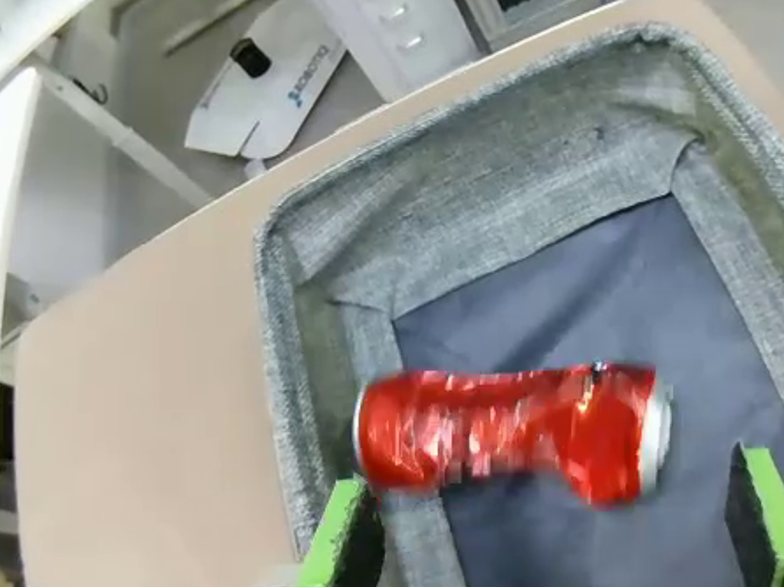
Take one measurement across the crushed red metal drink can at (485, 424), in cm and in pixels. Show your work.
Physical span ≈ 12.6 cm
Edges: (354, 416), (668, 437)
Span in pixels = √((668 - 354)² + (437 - 416)²) = 315 px
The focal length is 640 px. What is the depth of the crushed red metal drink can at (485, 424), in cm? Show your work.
Distance from the camera = focal length × physical span / span in pixels = 640 × 12.6 / 315 = 25.6 cm
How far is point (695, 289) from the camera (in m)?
0.277
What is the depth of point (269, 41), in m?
1.775
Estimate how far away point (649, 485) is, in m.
0.230
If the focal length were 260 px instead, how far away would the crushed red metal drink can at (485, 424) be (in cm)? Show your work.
Distance from the camera = focal length × physical span / span in pixels = 260 × 12.6 / 315 = 10.4 cm
